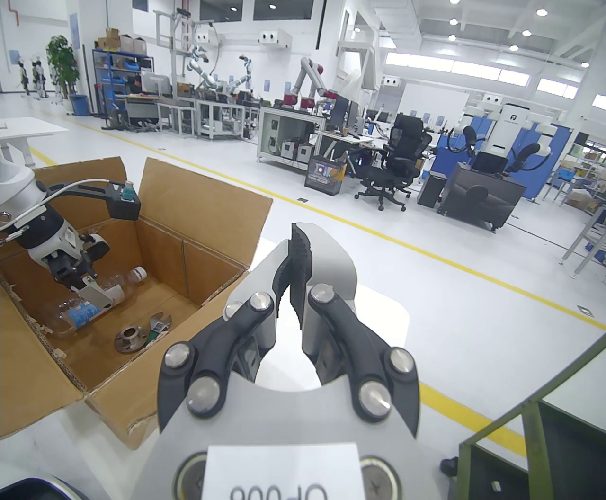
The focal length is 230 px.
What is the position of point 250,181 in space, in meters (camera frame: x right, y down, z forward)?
(-0.583, -0.808, 3.001)

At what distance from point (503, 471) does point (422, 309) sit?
906mm

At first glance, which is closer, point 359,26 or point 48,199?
point 48,199

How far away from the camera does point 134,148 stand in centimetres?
341.4

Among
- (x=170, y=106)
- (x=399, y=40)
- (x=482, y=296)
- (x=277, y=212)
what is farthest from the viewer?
(x=399, y=40)

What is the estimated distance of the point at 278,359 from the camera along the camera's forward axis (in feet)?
1.392

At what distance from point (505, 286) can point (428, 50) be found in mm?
7347

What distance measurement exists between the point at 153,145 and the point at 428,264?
4.366m

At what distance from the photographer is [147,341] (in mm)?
410

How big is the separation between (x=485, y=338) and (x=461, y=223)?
217.8cm

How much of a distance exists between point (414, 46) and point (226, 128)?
580.9 cm

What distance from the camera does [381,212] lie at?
2.838m

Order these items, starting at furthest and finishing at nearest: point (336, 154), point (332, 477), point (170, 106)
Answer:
point (170, 106), point (336, 154), point (332, 477)

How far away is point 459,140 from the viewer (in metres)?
3.360

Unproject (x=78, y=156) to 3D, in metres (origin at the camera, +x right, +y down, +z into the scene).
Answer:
(-2.759, -1.113, 2.762)

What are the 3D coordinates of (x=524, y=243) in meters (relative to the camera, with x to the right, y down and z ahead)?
(3.118, 0.003, 2.848)

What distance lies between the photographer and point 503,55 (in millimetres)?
5183

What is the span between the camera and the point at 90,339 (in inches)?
15.40

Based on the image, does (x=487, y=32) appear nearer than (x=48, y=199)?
No

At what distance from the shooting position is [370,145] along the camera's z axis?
3323 millimetres

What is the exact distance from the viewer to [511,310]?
5.339ft

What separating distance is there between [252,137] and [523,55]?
7.277 meters

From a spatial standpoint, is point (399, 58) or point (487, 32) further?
point (399, 58)
